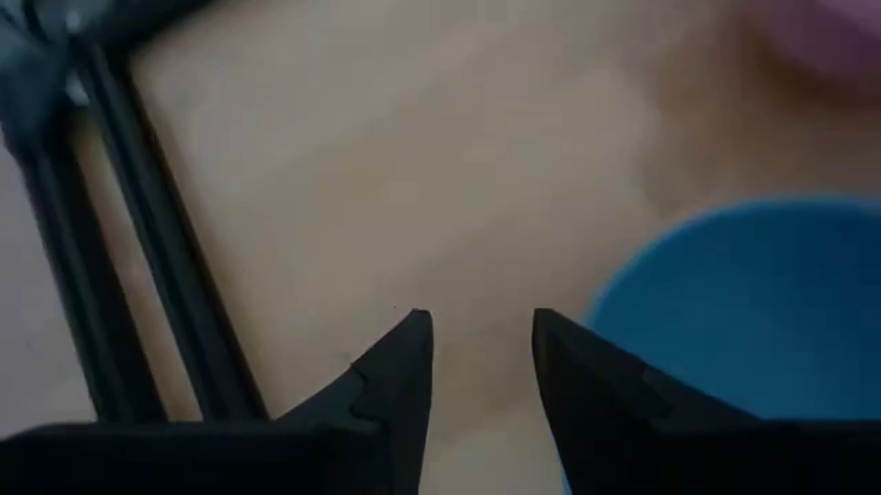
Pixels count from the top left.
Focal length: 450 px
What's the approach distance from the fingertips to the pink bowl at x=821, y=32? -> About 5.3 in.
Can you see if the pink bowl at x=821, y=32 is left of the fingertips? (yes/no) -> No.
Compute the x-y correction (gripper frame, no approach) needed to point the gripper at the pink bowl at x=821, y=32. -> 6.6 in right / 3.2 in up.
